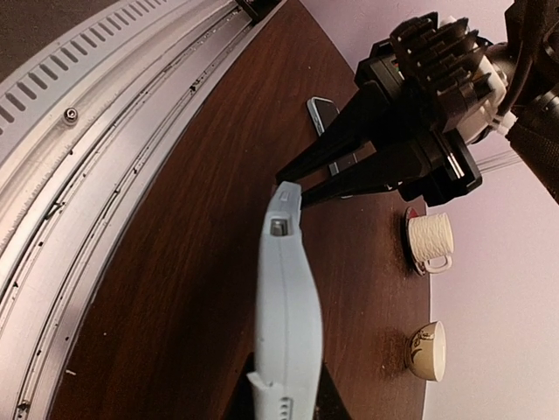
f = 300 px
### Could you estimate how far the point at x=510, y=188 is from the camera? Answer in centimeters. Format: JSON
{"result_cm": 71.3}

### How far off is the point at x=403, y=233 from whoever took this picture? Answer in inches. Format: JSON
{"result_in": 23.5}

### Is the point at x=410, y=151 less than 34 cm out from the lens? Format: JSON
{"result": true}

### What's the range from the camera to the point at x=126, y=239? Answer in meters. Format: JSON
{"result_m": 0.172}

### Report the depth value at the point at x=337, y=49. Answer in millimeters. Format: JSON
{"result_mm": 599}

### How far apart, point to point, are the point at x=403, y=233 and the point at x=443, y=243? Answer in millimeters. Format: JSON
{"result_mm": 91}

